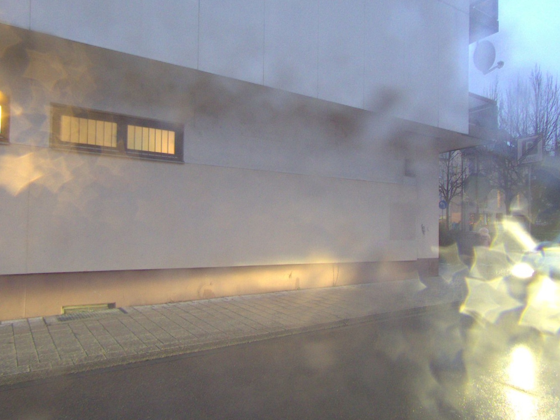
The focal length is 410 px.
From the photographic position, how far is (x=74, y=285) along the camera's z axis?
6.22m

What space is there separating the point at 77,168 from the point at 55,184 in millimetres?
408

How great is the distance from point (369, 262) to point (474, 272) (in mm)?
3404

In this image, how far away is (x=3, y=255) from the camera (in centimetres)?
567

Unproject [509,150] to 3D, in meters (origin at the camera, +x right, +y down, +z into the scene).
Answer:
(7.23, -1.80, 13.61)

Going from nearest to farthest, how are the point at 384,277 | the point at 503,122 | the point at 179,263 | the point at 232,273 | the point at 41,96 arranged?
the point at 41,96
the point at 179,263
the point at 232,273
the point at 384,277
the point at 503,122

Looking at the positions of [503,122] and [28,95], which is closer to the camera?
[28,95]

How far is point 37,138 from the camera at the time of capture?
5.99 m

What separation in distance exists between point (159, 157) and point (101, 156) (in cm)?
98

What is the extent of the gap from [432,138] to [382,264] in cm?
382

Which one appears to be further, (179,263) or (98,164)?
(179,263)

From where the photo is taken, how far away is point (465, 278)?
34.7 ft

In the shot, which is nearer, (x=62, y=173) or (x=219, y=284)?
(x=62, y=173)

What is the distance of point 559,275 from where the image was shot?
681cm

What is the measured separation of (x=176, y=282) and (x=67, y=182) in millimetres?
2433

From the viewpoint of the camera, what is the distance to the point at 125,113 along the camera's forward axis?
6.82 meters

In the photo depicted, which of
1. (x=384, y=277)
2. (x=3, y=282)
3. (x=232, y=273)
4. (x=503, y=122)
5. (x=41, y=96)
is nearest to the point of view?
(x=3, y=282)

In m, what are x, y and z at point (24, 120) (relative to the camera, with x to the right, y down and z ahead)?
(-3.82, -1.29, 5.90)

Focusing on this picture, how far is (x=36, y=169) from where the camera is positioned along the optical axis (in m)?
5.95

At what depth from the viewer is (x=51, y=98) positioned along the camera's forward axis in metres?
6.15

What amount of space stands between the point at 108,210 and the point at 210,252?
2003 millimetres

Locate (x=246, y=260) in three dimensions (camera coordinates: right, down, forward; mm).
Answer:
(-671, 973, 8084)

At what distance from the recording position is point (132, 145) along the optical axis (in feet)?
22.6
